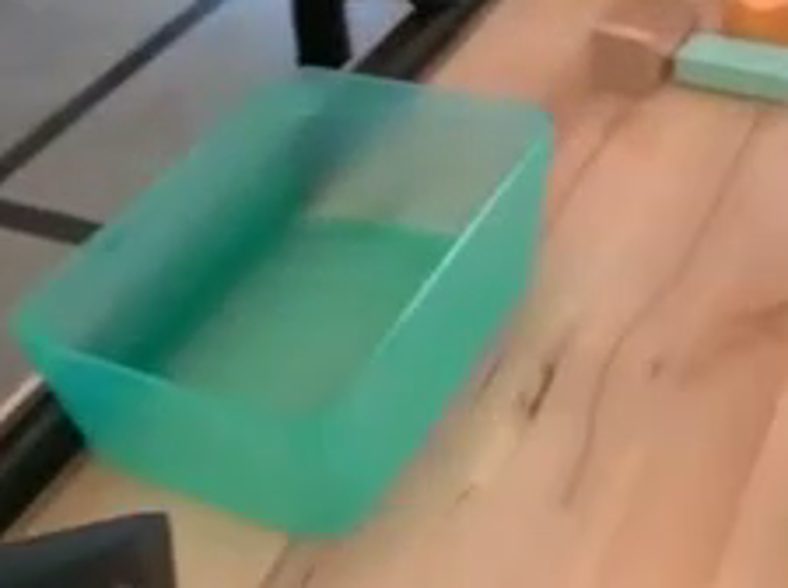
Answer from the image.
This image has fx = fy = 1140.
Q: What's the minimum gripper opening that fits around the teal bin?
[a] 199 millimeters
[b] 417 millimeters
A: a
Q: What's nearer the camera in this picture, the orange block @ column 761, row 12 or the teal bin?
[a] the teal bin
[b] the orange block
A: a
